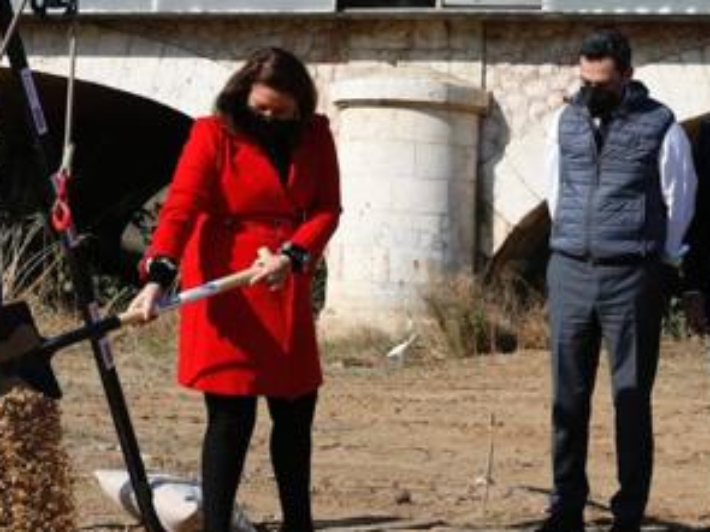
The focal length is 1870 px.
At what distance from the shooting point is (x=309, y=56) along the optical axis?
15.7 metres

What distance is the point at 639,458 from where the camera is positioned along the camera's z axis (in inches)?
262

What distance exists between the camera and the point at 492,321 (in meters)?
14.3

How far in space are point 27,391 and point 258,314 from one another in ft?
2.90

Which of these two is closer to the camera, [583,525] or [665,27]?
[583,525]

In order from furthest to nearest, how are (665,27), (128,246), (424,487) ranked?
(128,246)
(665,27)
(424,487)

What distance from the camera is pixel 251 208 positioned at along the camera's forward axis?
19.0ft

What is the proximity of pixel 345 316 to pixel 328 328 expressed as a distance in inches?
7.1

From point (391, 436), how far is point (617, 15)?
542 centimetres

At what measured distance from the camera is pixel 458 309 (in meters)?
14.3

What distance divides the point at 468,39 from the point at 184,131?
712 centimetres

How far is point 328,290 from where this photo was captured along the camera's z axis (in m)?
15.1

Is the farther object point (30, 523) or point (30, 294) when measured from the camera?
point (30, 294)

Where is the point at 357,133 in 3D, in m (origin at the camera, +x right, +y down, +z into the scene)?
(0.02, -1.05, 14.85)

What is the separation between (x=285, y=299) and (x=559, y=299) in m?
1.35

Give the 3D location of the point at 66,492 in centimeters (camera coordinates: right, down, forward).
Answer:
(-80, 63, 517)

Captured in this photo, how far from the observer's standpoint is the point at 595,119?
666cm

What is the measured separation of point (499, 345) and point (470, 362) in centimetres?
69

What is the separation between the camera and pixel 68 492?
17.0ft

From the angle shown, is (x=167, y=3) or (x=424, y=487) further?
(x=167, y=3)

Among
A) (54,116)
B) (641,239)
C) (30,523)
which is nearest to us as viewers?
(30,523)

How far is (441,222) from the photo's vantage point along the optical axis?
48.3 feet

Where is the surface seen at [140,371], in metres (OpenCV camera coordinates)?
(-1.48, 0.73, 12.92)
